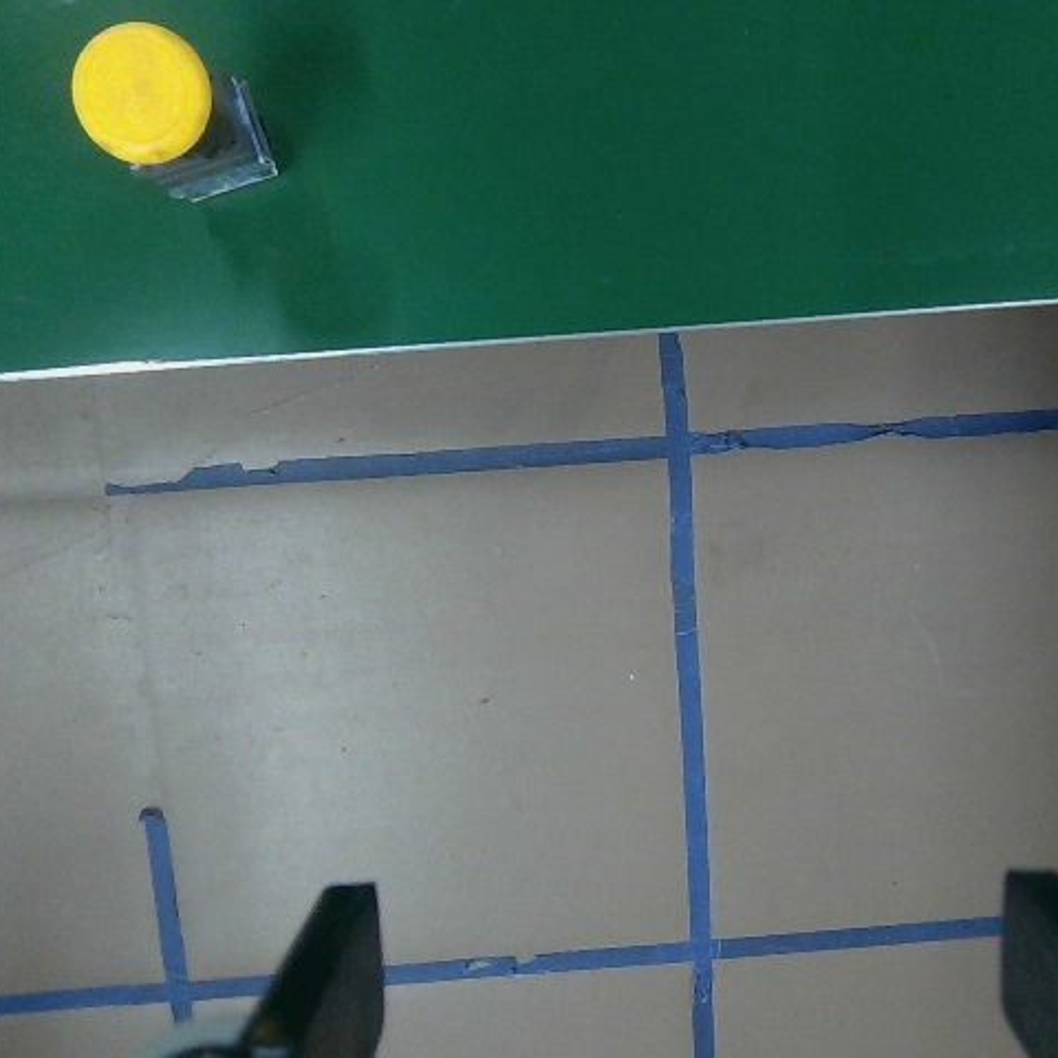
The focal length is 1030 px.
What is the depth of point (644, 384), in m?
0.450
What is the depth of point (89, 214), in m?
0.361
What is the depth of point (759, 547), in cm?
46.3
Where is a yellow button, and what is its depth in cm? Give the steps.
Position in the image: (142, 87)
Endpoints: (73, 93), (210, 93)
Apparent span = 210 - 73 = 137 px
Physical span ≈ 3.9 cm
Depth = focal length · physical span / apparent span = 1030 · 3.9 / 137 = 29.3 cm
